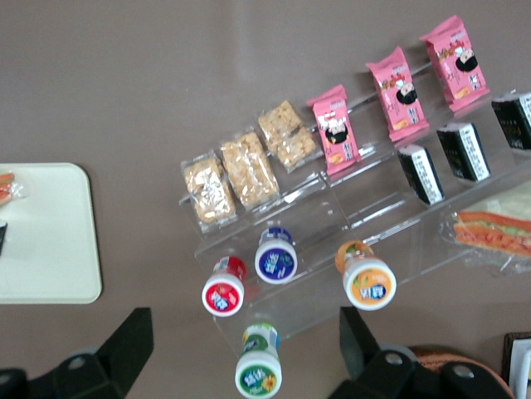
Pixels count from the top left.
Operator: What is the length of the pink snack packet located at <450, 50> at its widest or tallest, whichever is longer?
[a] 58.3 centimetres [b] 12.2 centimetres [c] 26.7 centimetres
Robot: [b]
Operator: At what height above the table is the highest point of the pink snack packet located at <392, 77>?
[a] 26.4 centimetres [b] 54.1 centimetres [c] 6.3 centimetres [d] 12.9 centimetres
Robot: [c]
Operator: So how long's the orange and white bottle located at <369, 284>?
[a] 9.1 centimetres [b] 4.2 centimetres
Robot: [a]
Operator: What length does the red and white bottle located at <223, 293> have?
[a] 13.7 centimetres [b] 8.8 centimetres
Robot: [b]
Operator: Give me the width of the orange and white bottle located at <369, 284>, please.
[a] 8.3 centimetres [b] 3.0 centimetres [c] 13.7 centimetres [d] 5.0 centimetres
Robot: [d]
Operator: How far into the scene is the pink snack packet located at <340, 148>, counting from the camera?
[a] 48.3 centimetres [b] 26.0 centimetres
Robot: [a]
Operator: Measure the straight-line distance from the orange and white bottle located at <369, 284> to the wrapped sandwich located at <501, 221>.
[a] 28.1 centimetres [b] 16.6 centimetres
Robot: [b]
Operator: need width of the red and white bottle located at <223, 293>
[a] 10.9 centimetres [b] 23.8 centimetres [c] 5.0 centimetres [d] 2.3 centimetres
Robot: [c]
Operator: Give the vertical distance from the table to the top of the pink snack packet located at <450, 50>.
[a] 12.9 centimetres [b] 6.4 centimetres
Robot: [b]
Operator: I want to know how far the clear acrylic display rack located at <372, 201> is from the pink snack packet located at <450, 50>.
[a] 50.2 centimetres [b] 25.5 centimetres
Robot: [b]
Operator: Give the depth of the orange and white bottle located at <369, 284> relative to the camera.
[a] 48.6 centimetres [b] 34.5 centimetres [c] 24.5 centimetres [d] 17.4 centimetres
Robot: [b]
